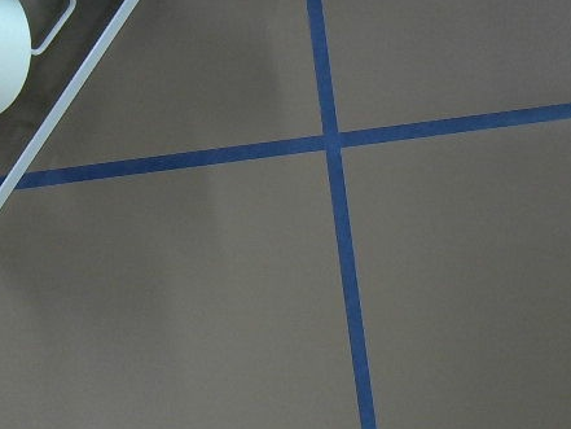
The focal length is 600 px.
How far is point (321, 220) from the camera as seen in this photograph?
39.5 centimetres

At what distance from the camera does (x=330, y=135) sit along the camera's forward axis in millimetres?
398

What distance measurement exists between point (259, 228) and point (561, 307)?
0.205 meters

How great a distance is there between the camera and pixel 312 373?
389 mm

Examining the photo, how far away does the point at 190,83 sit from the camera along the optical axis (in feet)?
1.320

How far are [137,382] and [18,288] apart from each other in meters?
0.099

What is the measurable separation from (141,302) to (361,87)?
0.201m

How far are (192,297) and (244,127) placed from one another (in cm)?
11.6

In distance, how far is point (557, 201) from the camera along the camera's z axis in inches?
15.34

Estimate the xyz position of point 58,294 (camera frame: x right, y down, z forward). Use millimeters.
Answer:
(-148, 53, 398)

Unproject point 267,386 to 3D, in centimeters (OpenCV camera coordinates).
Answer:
(-1.2, 11.3, 39.0)

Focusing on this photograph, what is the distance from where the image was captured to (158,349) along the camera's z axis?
393 millimetres

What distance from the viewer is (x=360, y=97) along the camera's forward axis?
15.68 inches

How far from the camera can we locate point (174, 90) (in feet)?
1.320

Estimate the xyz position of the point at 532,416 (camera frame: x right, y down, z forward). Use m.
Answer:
(0.162, 0.133, 0.382)

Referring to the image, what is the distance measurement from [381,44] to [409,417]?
245mm

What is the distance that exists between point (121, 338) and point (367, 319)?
0.529 feet

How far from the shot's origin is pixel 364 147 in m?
0.396
